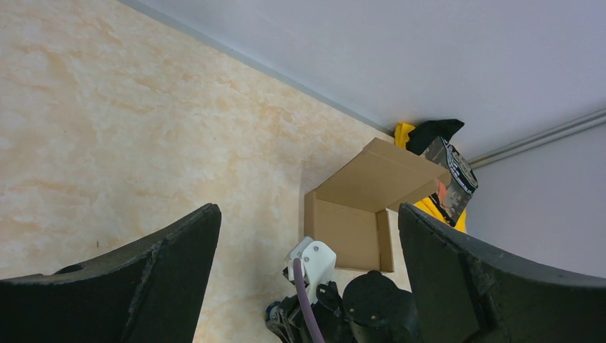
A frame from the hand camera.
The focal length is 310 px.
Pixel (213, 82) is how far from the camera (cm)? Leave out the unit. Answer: 55.7
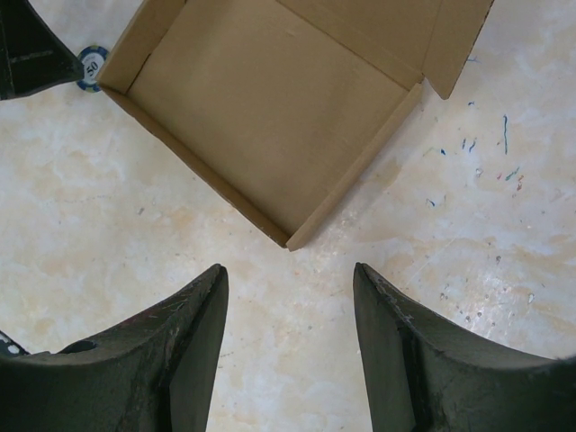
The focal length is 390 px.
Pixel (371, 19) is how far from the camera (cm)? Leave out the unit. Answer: 25.5
